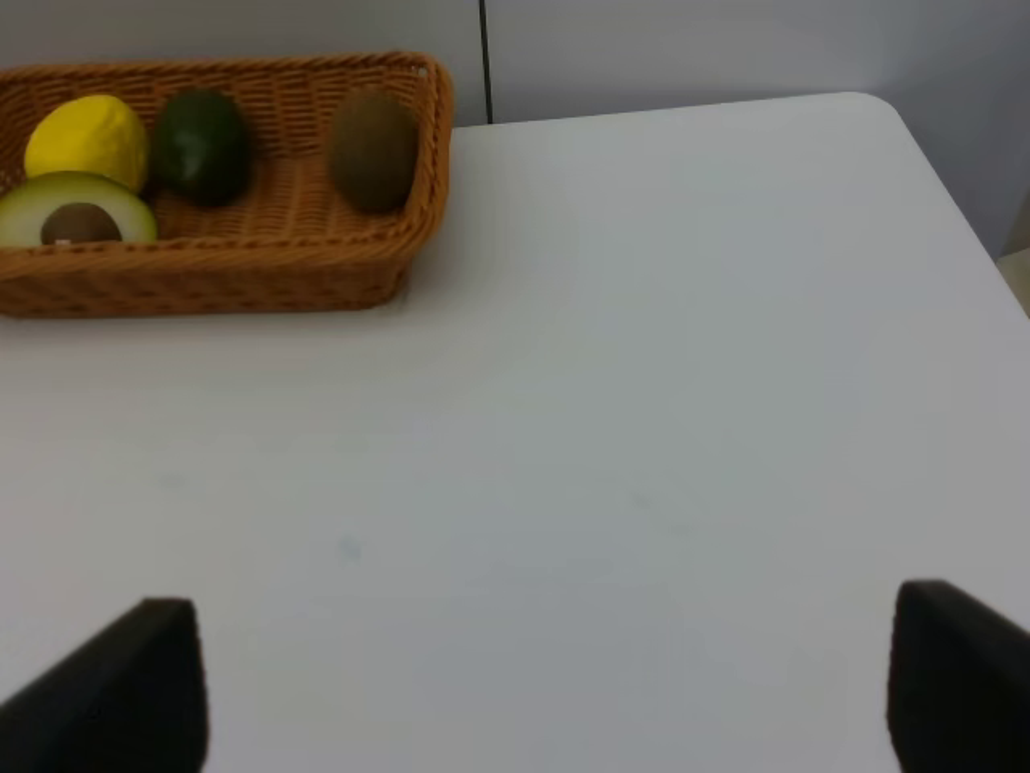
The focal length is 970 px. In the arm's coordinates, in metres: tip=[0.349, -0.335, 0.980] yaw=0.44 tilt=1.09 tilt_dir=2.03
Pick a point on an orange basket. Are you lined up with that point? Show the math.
Orange basket: pixel (243, 266)
Spot straight below the gripper: below the picture
Error right in the picture ≈ -0.144 m
Error up in the picture ≈ 0.305 m
Picture right, in the arm's axes = (cos(yaw), sin(yaw)) = (cos(0.44), sin(0.44)) = (0.905, 0.426)
Picture up, in the arm's axes = (-sin(yaw), cos(yaw)) = (-0.426, 0.905)
Move = error right × picture right + error up × picture up = -0.144 × (0.905, 0.426) + 0.305 × (-0.426, 0.905) = (-0.260, 0.215) m
Goal = tip + move = (0.349, -0.335) + (-0.260, 0.215) = (0.089, -0.120) m
Distance to move = √((-0.260)² + 0.215²) = 0.337 m
Lined up (within 0.02 m)? 0.337 ≥ 0.02, so no
